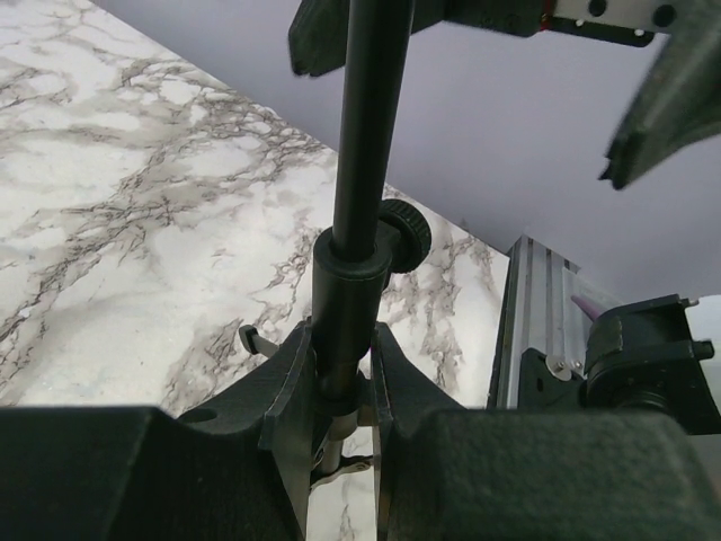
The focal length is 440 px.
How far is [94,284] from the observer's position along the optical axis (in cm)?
29.7

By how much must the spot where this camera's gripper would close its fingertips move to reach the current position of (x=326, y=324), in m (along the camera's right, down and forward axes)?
(-0.003, -0.006, -0.034)

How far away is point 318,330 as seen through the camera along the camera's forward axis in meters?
0.120

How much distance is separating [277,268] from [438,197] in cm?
30.0

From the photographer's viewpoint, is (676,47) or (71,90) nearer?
(676,47)

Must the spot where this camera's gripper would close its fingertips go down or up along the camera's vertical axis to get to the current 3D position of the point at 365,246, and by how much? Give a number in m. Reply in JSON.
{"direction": "up", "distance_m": 0.026}

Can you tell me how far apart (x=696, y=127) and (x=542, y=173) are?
477 millimetres

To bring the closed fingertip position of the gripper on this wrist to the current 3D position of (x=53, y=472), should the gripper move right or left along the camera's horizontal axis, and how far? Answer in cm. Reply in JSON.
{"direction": "left", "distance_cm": 1.6}

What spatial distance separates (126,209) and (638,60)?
504 mm

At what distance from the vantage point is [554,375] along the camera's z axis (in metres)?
0.426

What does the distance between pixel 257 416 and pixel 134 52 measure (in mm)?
582

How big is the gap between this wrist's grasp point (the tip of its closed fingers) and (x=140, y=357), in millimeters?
189

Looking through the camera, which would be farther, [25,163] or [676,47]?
[25,163]

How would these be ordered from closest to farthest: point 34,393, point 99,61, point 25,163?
point 34,393, point 25,163, point 99,61

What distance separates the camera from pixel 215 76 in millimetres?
590

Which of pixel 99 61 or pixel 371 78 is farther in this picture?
pixel 99 61

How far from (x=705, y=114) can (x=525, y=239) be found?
0.525 metres

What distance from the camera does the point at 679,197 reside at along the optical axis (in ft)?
1.644

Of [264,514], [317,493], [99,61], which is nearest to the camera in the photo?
[264,514]

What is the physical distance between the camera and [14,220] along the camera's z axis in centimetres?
30.3

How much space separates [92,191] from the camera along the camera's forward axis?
0.350 m

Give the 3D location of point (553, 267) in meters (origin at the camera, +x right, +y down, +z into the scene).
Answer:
(0.251, -0.011, 0.583)

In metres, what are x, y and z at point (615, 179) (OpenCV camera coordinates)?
(0.047, -0.018, 0.082)

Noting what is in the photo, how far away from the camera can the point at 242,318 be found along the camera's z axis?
1.080 feet

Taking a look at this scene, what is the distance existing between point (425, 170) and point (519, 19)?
0.436 m

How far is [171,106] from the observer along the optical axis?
1.546 feet

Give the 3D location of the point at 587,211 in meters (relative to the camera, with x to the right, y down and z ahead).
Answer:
(0.279, -0.081, 0.549)
